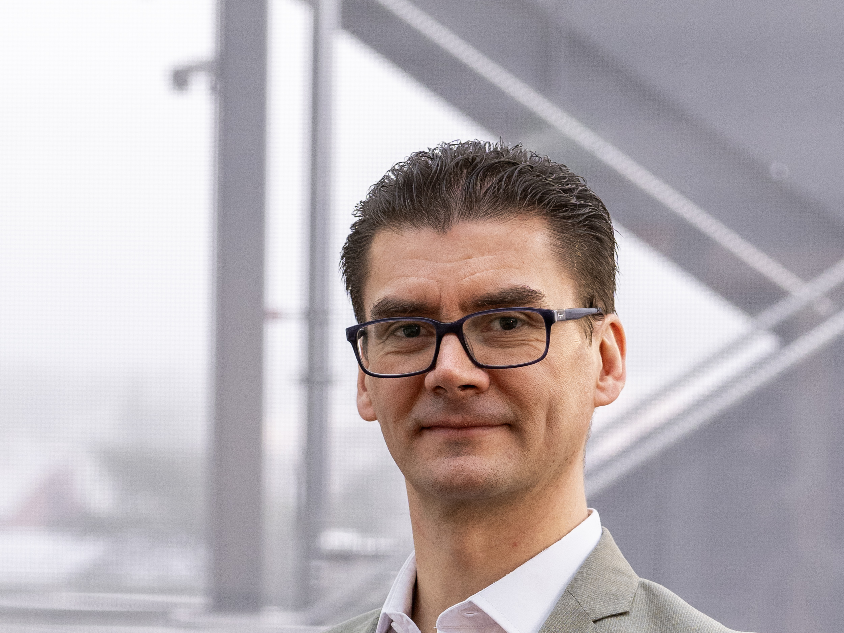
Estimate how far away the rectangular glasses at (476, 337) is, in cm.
306.6
